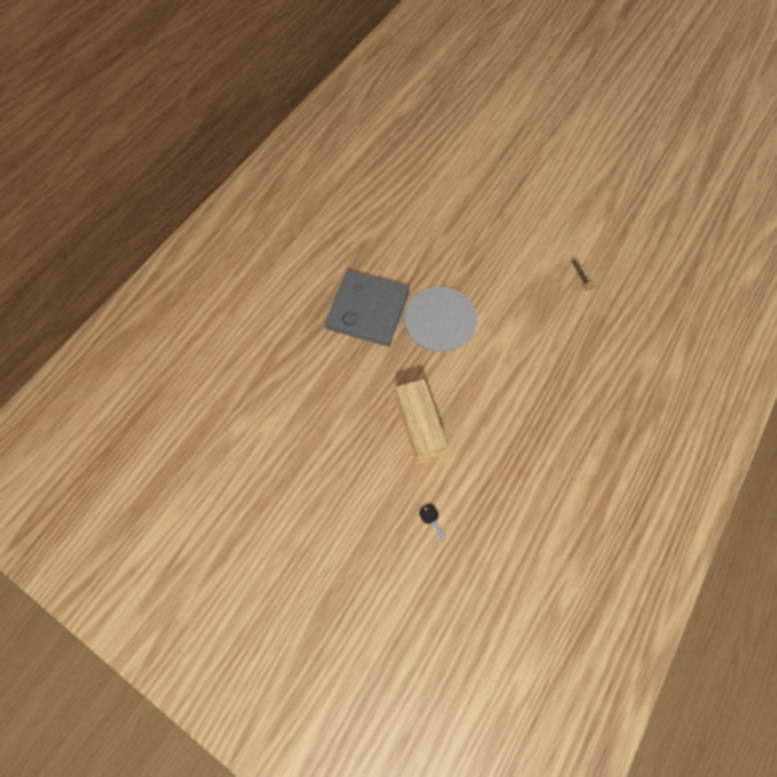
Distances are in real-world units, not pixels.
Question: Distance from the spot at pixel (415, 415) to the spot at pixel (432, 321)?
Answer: 17 cm

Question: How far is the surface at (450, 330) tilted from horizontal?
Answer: 0 degrees

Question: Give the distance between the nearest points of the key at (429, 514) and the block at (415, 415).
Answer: 5 cm

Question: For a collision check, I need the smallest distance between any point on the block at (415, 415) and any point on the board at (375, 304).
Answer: 8 cm

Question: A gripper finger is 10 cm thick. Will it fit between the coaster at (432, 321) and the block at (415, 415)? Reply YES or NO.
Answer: NO

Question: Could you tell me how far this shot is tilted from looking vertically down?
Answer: 21 degrees

